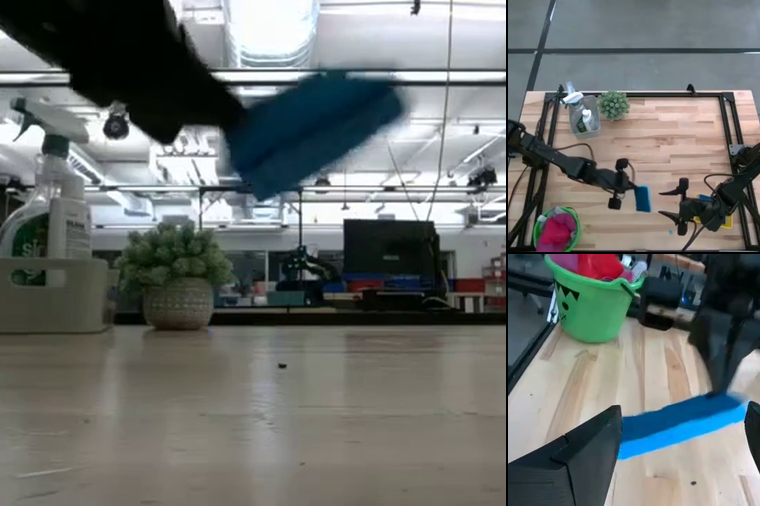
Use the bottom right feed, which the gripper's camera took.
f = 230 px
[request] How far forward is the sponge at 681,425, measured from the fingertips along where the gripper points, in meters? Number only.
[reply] 0.061
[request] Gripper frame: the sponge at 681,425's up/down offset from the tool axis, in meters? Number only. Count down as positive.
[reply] 0.043
